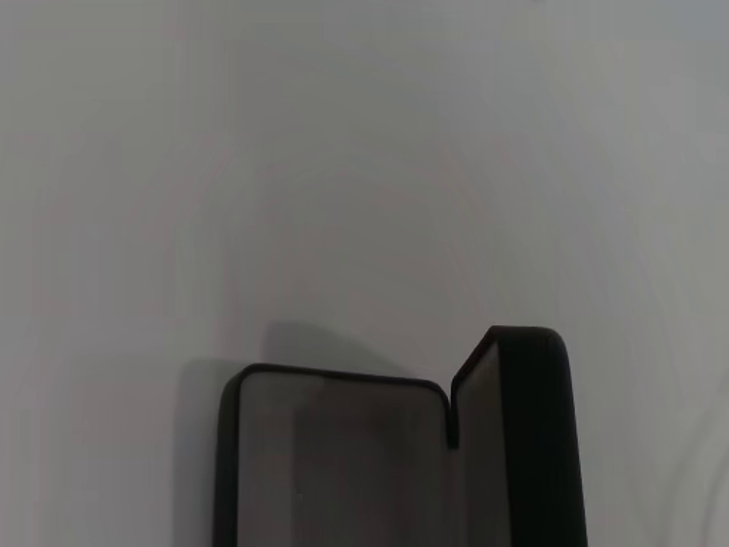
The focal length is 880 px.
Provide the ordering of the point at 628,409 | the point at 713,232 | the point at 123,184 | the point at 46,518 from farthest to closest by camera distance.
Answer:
the point at 713,232 → the point at 628,409 → the point at 123,184 → the point at 46,518

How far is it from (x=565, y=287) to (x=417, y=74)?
0.096 meters

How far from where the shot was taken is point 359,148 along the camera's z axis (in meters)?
0.309

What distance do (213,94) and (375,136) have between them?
5.9cm

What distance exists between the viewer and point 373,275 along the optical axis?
11.53 inches

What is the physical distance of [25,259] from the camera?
24.8cm

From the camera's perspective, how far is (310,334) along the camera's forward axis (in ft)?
0.905

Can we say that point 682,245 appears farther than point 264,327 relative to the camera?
Yes

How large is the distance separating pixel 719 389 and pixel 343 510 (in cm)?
16.5

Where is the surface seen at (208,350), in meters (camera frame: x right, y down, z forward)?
(-0.047, 0.023, 0.260)

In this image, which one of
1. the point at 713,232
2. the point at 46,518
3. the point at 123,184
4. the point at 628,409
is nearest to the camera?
the point at 46,518

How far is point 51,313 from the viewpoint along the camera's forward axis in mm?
246

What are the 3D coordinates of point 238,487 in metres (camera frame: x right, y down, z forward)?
(-0.036, 0.060, 0.246)

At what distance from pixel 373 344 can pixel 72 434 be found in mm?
97

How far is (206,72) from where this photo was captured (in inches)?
11.57

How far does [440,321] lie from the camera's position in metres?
0.297

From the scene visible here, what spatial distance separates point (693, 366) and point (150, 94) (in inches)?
8.68

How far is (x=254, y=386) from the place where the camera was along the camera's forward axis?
25.6cm

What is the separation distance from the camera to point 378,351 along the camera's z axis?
0.930 feet

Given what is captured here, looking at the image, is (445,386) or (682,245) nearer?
(445,386)

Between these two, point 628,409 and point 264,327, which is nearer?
point 264,327

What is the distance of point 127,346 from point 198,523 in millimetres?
54

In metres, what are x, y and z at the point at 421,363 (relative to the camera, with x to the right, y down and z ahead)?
(0.019, 0.030, 0.288)
